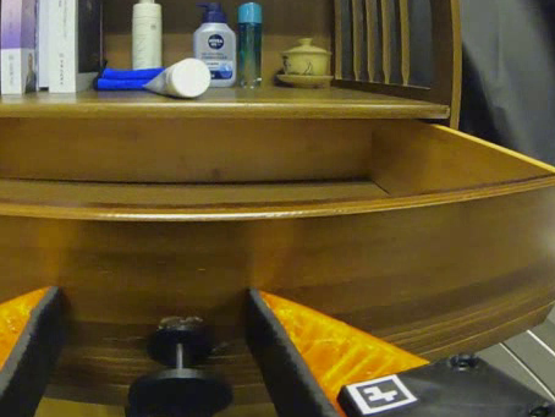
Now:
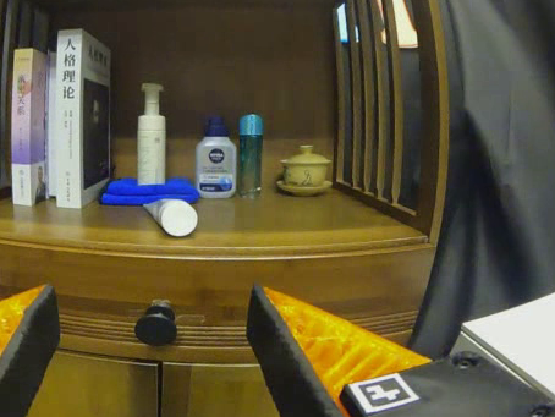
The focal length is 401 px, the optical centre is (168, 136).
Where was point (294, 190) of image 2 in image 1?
[295, 80]
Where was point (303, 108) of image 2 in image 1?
[300, 9]
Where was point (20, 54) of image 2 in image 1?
out of view
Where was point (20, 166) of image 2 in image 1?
[9, 51]
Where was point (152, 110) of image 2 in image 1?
out of view
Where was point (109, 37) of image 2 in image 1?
out of view
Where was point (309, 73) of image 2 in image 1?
out of view
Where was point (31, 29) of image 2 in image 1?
out of view
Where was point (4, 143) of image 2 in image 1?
out of view
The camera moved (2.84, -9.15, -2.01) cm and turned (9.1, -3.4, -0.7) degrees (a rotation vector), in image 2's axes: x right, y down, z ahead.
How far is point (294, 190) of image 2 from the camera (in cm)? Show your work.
Match in image 1: (295, 80)
Lens distortion: too large to triangulate
Depth by eye: about 58.5 cm
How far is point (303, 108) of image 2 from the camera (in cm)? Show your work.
Match in image 1: (300, 9)
Lens distortion: too large to triangulate
Depth by eye: about 68.2 cm
